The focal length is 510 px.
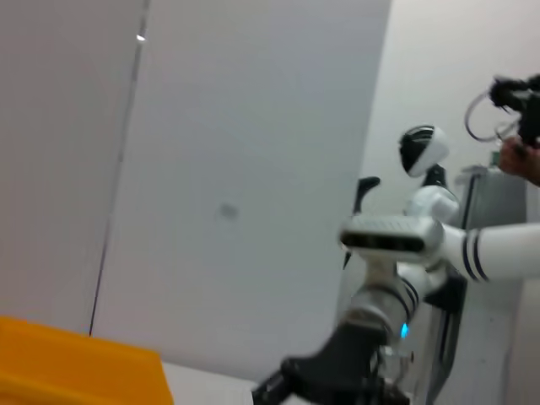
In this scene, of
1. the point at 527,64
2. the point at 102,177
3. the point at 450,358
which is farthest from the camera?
the point at 527,64

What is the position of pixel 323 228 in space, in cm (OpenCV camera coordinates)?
(9.7, 3.9, 83.8)

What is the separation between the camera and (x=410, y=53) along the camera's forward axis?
2.465 meters

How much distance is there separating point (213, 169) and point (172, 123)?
101 mm

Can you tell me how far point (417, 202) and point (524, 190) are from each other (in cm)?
37.8

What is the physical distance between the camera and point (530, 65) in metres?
2.450

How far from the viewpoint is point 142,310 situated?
863 mm

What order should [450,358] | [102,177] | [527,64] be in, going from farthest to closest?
1. [527,64]
2. [450,358]
3. [102,177]

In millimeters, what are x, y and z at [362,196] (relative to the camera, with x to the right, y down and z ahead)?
(400, -35, 2098)

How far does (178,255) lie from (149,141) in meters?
0.194

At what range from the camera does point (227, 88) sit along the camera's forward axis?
0.838 meters

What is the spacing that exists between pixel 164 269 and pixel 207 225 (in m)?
0.104

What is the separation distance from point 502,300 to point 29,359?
71.36 inches

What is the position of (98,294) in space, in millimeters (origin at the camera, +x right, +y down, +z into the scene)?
(-277, 151, 865)

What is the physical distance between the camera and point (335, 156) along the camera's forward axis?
83.2 centimetres

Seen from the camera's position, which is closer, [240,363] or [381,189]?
[240,363]

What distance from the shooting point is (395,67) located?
2477 millimetres

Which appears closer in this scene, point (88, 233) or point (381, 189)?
point (88, 233)

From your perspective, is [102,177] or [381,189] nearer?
[102,177]

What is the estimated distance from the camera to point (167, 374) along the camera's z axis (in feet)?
2.618

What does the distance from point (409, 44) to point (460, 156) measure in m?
0.592

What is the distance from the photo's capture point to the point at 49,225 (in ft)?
2.774

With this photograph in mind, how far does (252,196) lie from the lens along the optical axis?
0.844 metres
